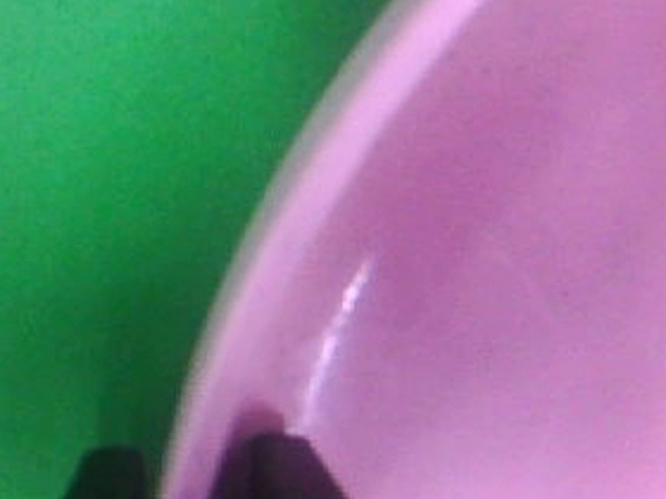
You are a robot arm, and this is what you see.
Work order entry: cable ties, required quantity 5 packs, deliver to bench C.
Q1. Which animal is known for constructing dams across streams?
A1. The beaver

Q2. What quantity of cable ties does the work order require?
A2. The work order requires 5 packs of cable ties.

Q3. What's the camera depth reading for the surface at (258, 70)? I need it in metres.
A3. Roughly 0.106 m

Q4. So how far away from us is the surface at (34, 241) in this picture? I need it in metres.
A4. Roughly 0.107 m

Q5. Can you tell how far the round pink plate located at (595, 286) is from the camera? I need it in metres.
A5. Roughly 0.119 m

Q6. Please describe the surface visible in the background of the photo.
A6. The background is a plain green surface.

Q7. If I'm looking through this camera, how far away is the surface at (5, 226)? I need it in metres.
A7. Roughly 0.106 m

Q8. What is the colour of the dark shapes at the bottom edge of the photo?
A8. The shapes at the bottom edge are black or nearly black.

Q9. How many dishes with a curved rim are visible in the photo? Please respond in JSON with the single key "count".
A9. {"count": 1}

